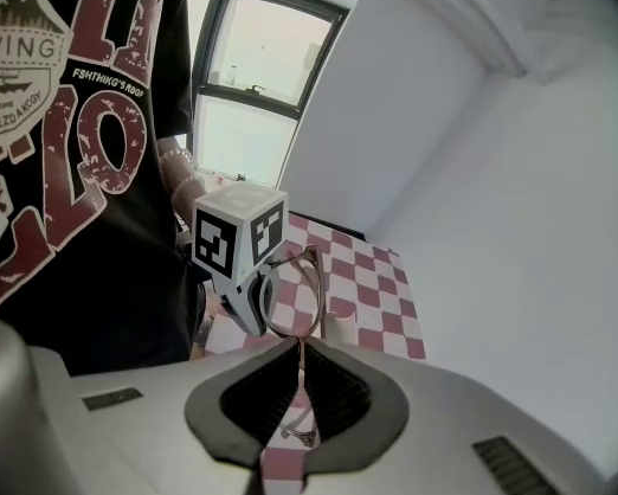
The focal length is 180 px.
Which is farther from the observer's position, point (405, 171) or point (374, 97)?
point (405, 171)

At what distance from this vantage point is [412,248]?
126.5 centimetres

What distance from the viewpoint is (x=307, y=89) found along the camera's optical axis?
1115mm

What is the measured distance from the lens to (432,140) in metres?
1.142

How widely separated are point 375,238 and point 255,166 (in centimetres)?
140.3

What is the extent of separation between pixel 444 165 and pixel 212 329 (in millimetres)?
1632

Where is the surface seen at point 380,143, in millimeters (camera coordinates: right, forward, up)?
(547, 1198, 782)

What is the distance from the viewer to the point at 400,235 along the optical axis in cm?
142.2

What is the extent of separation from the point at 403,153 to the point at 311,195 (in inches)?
33.18

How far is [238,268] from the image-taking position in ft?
0.465

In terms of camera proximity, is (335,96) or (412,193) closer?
(335,96)

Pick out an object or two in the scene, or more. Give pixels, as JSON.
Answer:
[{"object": "glasses", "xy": [298, 285]}]

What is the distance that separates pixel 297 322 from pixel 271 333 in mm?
65

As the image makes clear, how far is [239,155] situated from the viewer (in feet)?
5.039

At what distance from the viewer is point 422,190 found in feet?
4.216

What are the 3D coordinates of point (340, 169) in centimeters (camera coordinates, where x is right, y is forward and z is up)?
(25.6, 136.8, 62.6)

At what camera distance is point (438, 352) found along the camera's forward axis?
834mm

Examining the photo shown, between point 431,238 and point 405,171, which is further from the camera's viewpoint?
point 405,171
